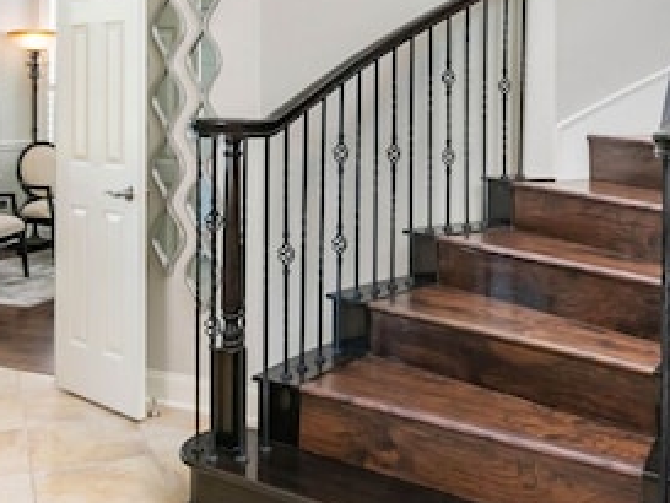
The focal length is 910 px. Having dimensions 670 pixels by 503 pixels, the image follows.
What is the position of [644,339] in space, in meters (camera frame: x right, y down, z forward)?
(0.93, 0.26, 2.83)

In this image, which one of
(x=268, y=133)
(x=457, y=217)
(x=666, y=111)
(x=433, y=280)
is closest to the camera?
(x=666, y=111)

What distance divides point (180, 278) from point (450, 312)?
1.32 metres

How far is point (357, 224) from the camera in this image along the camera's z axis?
11.4 ft

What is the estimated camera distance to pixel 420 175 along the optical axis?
3966mm

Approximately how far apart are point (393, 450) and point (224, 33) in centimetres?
181

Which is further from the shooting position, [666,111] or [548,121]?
[548,121]

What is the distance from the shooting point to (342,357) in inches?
127

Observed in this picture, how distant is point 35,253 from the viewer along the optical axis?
7.51 metres

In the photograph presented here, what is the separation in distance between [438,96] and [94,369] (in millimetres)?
1868

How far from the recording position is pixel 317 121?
375 centimetres

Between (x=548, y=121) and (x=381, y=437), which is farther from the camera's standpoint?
(x=548, y=121)

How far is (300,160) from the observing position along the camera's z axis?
3.80m

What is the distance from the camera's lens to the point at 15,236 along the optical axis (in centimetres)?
658

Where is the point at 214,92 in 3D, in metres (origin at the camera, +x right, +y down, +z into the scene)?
(-0.50, -0.66, 3.71)

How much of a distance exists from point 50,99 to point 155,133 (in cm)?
415

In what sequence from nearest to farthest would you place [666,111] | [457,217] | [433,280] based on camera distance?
[666,111], [433,280], [457,217]

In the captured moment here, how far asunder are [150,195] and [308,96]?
116cm

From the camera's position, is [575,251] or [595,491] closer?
[595,491]

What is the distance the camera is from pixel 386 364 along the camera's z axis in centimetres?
315

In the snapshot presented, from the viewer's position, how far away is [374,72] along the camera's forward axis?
3.72 m

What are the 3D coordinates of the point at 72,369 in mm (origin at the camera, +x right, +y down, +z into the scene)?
(-1143, 498, 4065)

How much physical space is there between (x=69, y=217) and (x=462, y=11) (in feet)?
6.31
